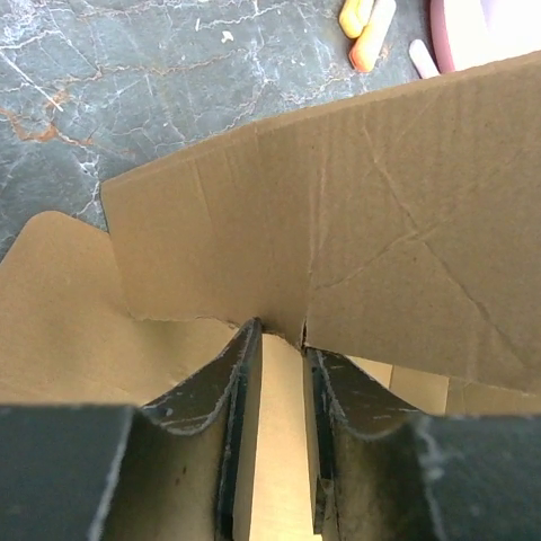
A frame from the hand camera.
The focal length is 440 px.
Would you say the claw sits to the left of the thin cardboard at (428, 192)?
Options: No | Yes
Yes
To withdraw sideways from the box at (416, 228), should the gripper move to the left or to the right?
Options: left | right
left
